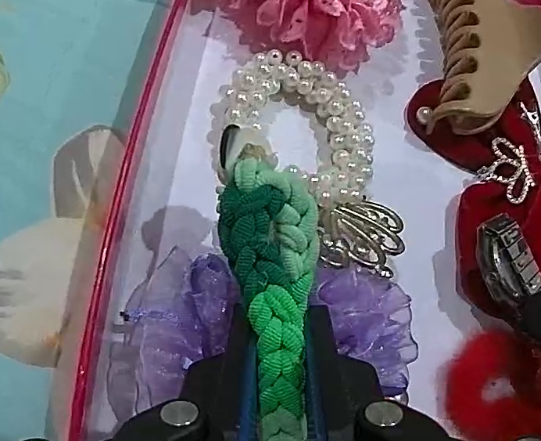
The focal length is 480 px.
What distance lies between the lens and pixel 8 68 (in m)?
0.140

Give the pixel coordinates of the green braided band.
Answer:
(275,301)

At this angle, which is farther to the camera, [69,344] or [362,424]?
[69,344]

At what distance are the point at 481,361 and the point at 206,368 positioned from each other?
109 millimetres

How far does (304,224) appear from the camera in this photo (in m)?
0.112

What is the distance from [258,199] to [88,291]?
59 millimetres

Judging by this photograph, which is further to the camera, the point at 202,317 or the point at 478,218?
the point at 478,218

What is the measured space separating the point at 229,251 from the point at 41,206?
6.2cm

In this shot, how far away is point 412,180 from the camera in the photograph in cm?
18.3

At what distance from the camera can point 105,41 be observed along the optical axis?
0.513 feet

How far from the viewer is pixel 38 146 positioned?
13.7 centimetres

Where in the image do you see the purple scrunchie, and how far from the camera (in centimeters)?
(369,321), 12.9 centimeters

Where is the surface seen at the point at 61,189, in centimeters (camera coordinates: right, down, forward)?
(-6.3, -0.9, 13.5)

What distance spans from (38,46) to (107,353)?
0.345 feet

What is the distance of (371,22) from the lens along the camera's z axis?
166 mm

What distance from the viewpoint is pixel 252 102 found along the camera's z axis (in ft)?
0.526

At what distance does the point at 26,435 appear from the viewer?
10.7 cm

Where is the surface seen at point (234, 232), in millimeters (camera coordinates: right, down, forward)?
(-8, 3, 109)

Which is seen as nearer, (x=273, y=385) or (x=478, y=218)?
(x=273, y=385)
